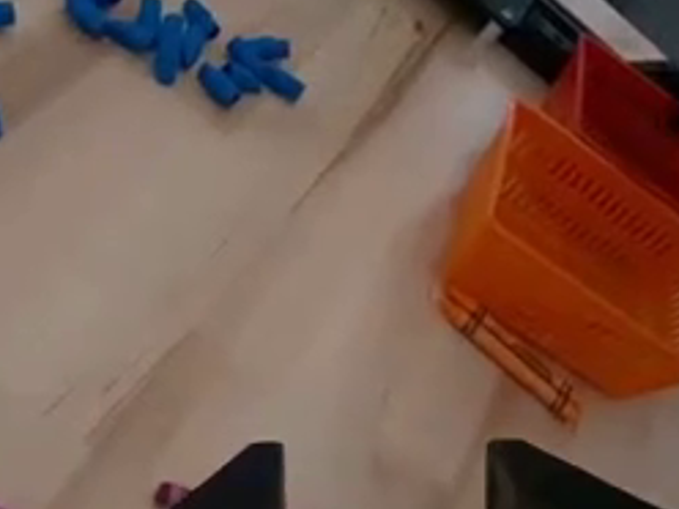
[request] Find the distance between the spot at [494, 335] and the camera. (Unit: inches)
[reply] 17.9 inches
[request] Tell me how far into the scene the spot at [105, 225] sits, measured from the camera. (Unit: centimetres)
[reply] 37.0 centimetres
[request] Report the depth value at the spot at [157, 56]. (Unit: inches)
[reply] 17.2 inches
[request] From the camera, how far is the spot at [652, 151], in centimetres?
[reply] 63.0 centimetres
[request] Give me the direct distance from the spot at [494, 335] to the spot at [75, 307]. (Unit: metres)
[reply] 0.214 metres
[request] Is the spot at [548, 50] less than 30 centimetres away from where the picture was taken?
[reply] No
